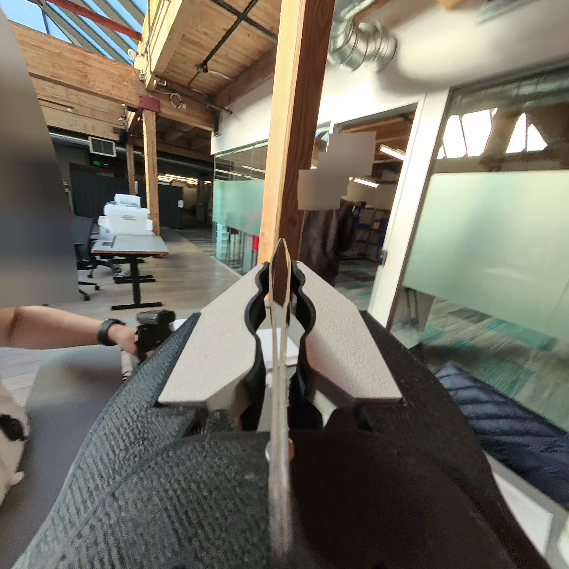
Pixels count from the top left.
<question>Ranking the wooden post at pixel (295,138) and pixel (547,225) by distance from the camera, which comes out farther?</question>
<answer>pixel (547,225)</answer>
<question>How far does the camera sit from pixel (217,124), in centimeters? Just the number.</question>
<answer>497.7</answer>
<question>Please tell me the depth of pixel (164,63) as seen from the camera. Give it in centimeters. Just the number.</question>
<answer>335.9</answer>
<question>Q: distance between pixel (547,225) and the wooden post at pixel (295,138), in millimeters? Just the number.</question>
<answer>1554</answer>
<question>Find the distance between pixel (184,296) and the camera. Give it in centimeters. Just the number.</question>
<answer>354.5</answer>
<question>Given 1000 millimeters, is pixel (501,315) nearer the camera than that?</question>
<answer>No</answer>
